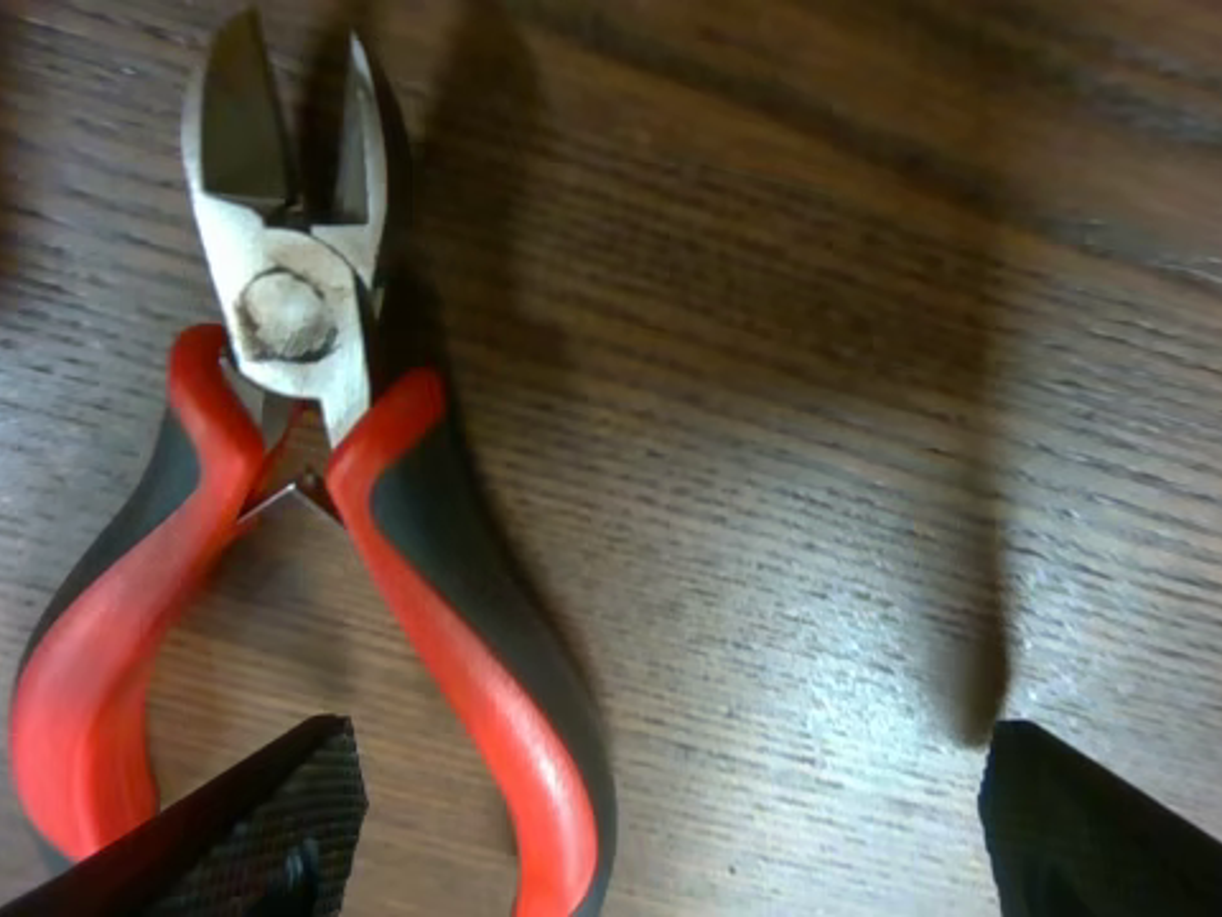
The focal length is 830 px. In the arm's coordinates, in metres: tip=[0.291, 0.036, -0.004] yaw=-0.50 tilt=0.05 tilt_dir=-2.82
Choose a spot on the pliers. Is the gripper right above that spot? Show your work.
Pliers: at (299, 263)
Where the gripper would land: (663, 711)
Gap right in the image: about -0.030 m
Gap up in the image: about 0.058 m
Image right, in the arm's axes = (cos(yaw), sin(yaw)) = (cos(-0.50), sin(-0.50)) = (0.878, -0.479)
Image up, in the arm's axes = (-sin(yaw), cos(yaw)) = (0.479, 0.878)
Move = gap right * image right + gap up * image up = -0.030 * (0.878, -0.479) + 0.058 * (0.479, 0.878) = (0.001, 0.065) m
Target = tip + move = (0.291, 0.036) + (0.001, 0.065) = (0.292, 0.101) m
Distance to move = sqrt(0.001^2 + 0.065^2) = 0.065 m
Lined up (within 0.02 m)? 0.065 >= 0.02, so no
